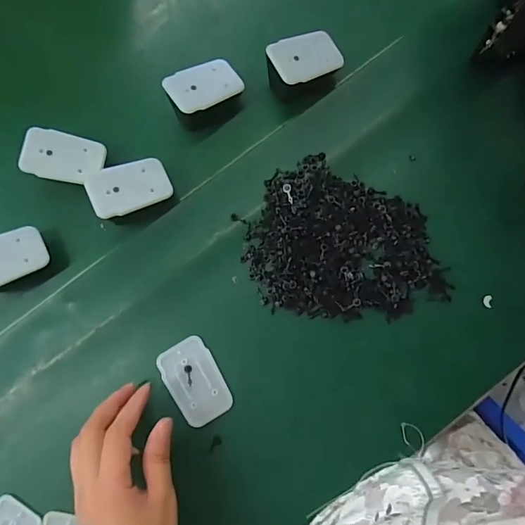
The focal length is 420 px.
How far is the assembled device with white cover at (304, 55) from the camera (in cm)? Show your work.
Edges: (274, 68), (335, 44)
Physical size ≈ 6.2 cm
Size in pixels = √((335 - 274)² + (68 - 44)²) = 66 px
Depth = focal length × physical size / size in pixels = 420 × 6.2 / 66 = 39.5 cm
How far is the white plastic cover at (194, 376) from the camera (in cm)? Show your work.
Edges: (173, 345), (216, 418)
Physical size ≈ 7.3 cm
Size in pixels = √((216 - 173)² + (418 - 345)²) = 85 px
Depth = focal length × physical size / size in pixels = 420 × 7.3 / 85 = 36.1 cm
